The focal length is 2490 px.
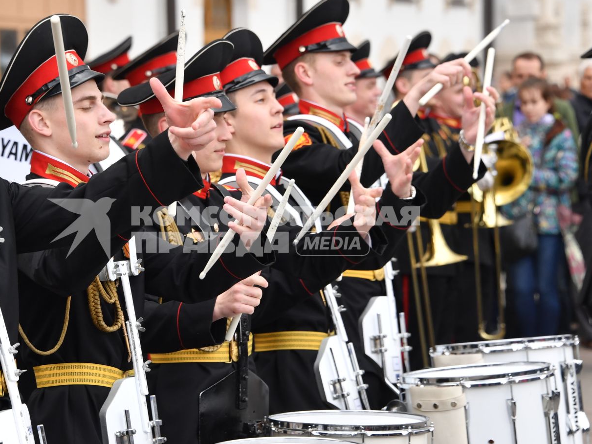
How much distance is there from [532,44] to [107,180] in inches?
1588

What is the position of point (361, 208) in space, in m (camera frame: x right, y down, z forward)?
(0.19, -0.04, 7.40)

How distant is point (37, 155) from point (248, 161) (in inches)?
84.3

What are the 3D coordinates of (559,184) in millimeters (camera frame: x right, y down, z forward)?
(1886, -268, 17899)

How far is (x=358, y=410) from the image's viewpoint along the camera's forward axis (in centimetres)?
730

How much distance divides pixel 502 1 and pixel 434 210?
37.2m

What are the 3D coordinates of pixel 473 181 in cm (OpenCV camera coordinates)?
(66, -15, 927)

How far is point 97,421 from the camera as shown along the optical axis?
6191 millimetres

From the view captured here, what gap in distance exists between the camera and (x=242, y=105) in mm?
8695

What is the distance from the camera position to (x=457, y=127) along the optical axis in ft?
51.1

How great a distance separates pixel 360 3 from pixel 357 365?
28646 mm

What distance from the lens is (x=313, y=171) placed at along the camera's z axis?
30.7 feet

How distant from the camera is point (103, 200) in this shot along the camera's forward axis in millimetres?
5514

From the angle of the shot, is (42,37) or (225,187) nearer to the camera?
(42,37)

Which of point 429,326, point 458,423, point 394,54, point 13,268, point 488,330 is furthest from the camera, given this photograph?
point 394,54

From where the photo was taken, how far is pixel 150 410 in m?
6.55

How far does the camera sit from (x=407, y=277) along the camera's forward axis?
44.5 ft

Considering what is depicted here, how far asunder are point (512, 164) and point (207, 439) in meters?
9.53

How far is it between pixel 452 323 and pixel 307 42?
4.80m

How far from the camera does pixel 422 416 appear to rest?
7.19 m

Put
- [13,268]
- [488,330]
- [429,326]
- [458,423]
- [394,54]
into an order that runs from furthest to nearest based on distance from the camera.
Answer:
[394,54] > [488,330] > [429,326] > [458,423] > [13,268]

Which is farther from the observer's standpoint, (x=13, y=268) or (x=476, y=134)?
(x=476, y=134)

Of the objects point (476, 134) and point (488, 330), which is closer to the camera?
point (476, 134)
